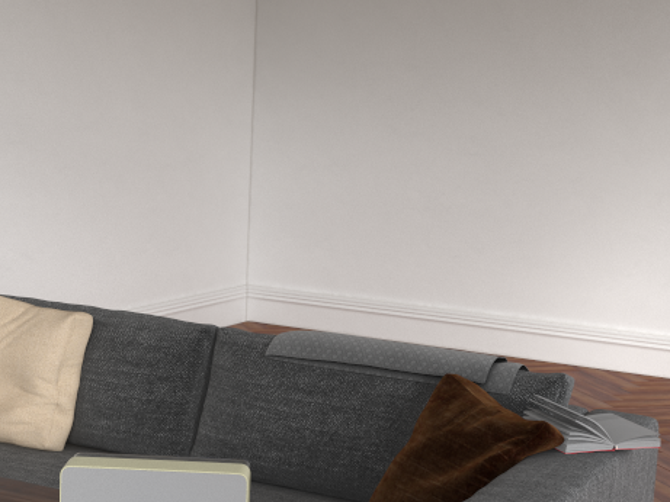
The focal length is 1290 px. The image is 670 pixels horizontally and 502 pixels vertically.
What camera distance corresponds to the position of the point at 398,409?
354 centimetres

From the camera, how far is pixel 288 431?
3662mm

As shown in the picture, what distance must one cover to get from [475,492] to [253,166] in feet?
18.1

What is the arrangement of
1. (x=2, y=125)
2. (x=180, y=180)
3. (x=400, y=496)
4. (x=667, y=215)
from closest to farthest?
(x=400, y=496), (x=2, y=125), (x=667, y=215), (x=180, y=180)

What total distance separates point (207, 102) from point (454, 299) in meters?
1.92

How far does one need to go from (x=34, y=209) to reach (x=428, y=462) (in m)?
3.79

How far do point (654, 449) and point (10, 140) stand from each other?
3882 mm

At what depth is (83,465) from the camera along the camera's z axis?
1.88m

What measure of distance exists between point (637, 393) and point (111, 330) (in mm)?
3663

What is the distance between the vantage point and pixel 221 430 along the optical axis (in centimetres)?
377

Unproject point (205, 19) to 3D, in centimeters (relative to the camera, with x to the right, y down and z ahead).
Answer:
(-77, -138, 778)

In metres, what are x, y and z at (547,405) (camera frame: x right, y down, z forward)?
(0.55, 0.40, 3.33)

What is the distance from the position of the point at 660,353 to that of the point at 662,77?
155 centimetres

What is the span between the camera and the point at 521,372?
11.4 feet

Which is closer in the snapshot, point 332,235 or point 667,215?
point 667,215

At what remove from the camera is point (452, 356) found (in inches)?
140

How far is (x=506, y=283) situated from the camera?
7687 mm

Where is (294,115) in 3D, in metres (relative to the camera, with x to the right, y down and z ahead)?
(-0.26, -0.86, 8.23)

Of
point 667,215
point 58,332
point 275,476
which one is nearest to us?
point 275,476

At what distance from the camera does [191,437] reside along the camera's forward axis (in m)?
3.87

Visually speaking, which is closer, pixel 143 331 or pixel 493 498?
pixel 493 498

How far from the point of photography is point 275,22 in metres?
8.24
